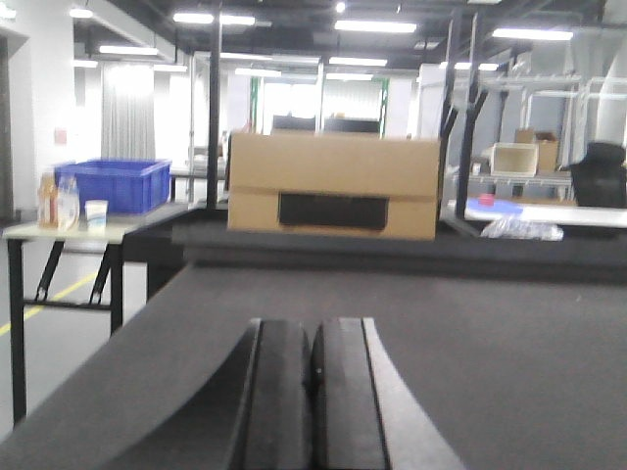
Give an estimate of the distance between point (598, 299) and the blue bin at (116, 182). In meters, please. Tell me briefly.

Straight-line distance, point (598, 299) to the blue bin at (116, 182): 1.260 m.

Quick one: depth of the cup at (96, 215), in meters? Use a full sentence.

As far as I can tell, the cup at (96, 215) is 1.381 m from the camera.

How much farther from the camera is point (431, 305) than point (238, 384), in meters? Tell me briefly.

Relative to point (238, 384), point (431, 305) is further back by 0.715 m.

whether the blue bin at (116, 182) is farther from the viewer than point (572, 420)
Write 1 for yes and 0 for no.

1

How far off is point (446, 259) from whoever took this picture, in meters? Tell me briefly.

The camera depth at point (446, 259) is 1.024 m.

What distance separates point (300, 232) from the camera, in meters? Tell me briefly.

Point (300, 232) is at a depth of 1.037 m.

please estimate depth for point (598, 299)
In meters, please. Tell me briefly.

The distance from the camera to point (598, 299) is 0.872 m.

